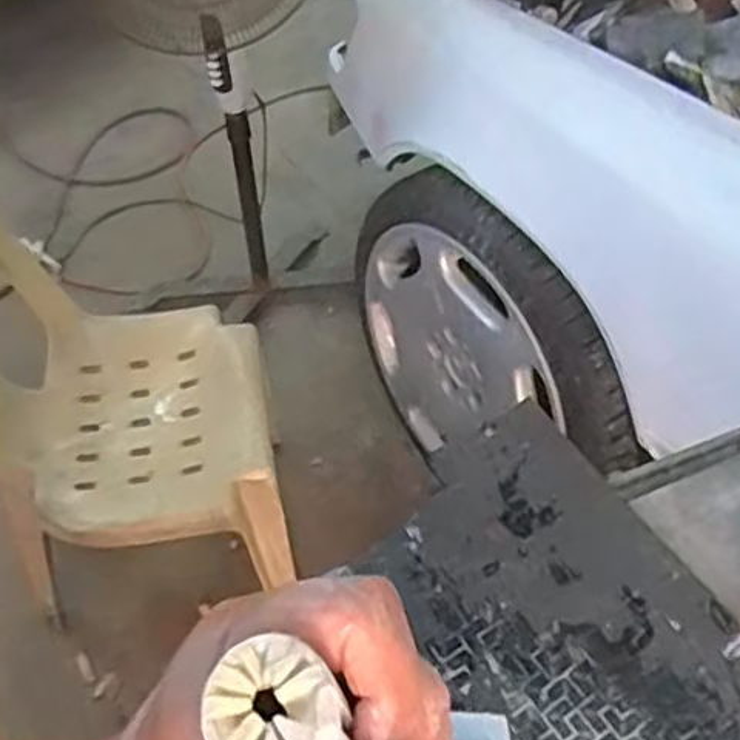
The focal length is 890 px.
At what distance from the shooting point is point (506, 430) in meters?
0.62

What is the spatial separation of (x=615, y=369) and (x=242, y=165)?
2.888ft

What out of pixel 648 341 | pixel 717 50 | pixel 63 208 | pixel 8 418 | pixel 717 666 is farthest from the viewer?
pixel 63 208

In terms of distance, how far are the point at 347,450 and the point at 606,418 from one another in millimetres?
608

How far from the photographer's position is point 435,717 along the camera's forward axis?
0.25 meters

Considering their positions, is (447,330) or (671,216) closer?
(671,216)

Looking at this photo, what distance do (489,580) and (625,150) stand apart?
0.72 metres

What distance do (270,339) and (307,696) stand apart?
1657mm

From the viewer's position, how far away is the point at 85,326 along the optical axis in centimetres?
140.2

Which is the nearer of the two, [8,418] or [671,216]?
[671,216]

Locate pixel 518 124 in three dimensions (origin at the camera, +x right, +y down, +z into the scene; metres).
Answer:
(0.198, -0.329, 1.186)

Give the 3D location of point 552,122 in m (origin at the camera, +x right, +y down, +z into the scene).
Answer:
(0.235, -0.322, 1.156)

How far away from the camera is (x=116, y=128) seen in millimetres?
2304

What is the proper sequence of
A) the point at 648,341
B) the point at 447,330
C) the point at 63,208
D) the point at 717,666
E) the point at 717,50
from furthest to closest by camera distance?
the point at 63,208, the point at 447,330, the point at 648,341, the point at 717,50, the point at 717,666

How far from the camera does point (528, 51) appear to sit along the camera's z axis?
116.8 cm

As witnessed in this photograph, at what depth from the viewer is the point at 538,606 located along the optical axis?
562 millimetres

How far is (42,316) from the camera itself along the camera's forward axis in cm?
135.6

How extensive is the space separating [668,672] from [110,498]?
0.86 m

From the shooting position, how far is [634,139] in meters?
1.10

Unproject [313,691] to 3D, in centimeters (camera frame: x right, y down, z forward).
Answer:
(-1.4, 7.4, 21.8)

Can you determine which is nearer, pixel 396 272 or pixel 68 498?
pixel 68 498

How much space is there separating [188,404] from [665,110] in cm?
76.4

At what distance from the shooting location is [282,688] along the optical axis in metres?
0.22
